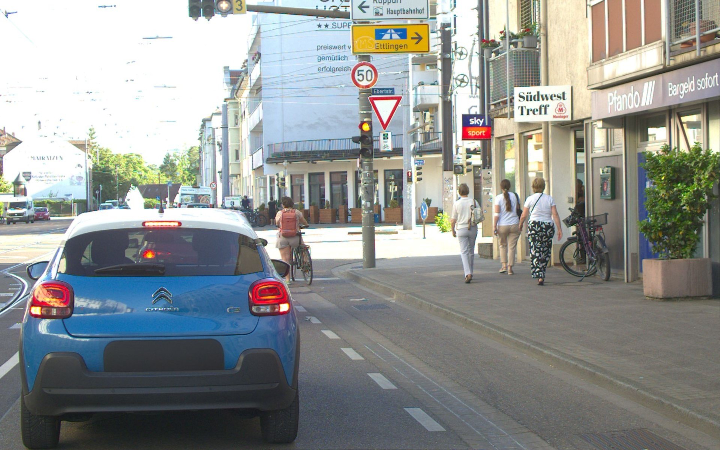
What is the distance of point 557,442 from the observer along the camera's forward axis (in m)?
8.31

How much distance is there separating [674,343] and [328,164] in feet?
215

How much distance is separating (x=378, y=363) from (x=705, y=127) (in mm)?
7146

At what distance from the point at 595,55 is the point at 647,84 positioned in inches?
156

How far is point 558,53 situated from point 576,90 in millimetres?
1609

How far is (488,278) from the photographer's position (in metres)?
21.8

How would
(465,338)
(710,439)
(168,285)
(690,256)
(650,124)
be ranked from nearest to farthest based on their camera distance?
1. (168,285)
2. (710,439)
3. (465,338)
4. (690,256)
5. (650,124)

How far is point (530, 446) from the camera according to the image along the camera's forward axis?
27.2ft

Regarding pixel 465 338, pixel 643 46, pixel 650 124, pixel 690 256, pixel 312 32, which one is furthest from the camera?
pixel 312 32

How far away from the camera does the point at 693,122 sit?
17.5 meters

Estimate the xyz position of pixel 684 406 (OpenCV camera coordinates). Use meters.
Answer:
(2.25, 1.27, 8.84)

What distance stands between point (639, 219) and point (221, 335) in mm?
12866

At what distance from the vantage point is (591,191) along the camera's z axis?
23961mm

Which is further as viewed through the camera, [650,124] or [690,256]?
[650,124]

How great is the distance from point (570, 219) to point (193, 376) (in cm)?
1289

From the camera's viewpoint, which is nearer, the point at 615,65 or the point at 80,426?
the point at 80,426

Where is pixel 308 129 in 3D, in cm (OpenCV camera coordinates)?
(-296, -547, 7815)

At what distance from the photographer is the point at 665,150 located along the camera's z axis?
18441mm

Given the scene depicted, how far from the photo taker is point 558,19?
76.8 feet

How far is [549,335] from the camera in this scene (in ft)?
43.5

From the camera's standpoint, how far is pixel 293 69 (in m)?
78.2

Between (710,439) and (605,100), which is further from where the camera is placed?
(605,100)

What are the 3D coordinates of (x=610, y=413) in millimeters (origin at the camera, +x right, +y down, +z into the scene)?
(1793, 1357, 9104)
